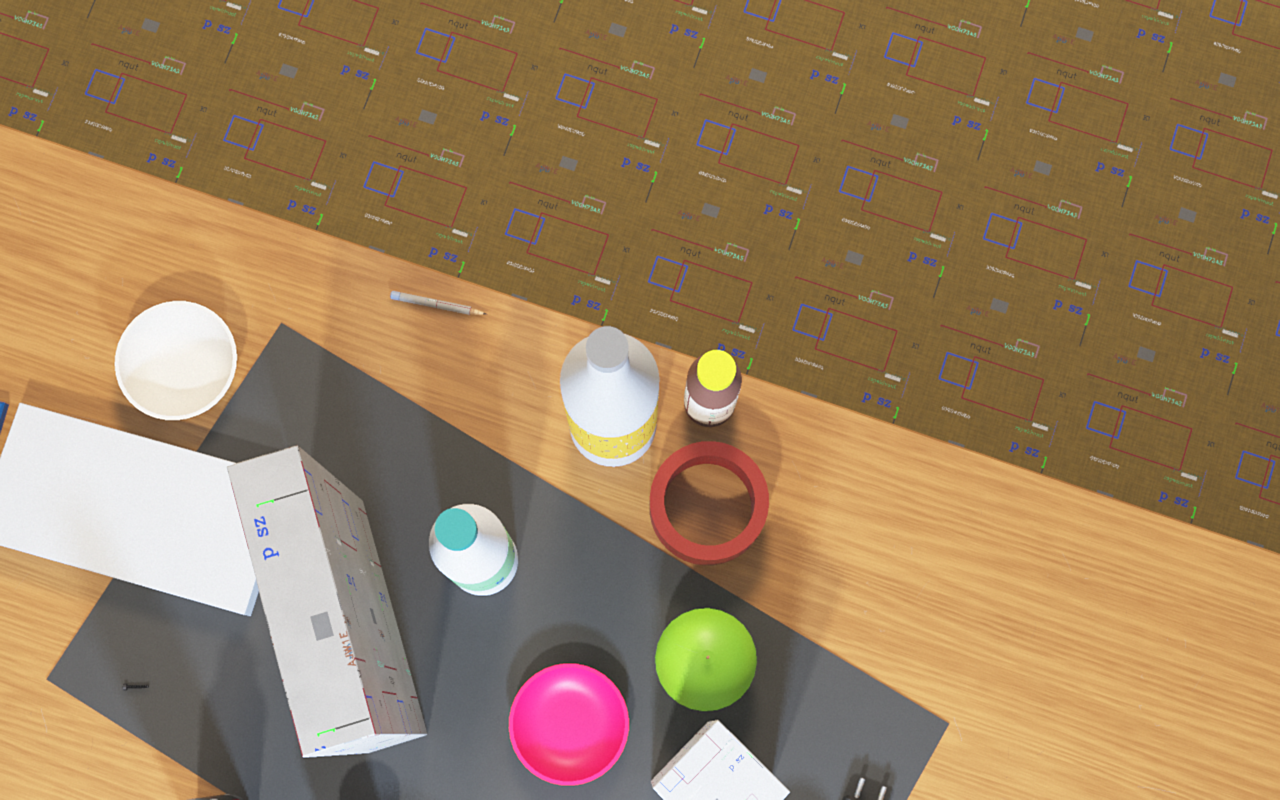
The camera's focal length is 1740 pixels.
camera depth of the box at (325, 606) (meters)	1.19
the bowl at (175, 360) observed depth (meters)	1.52
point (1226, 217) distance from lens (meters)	2.46
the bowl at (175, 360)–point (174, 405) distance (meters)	0.04
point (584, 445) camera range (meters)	1.44
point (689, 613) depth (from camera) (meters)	1.43
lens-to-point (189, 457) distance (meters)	1.48
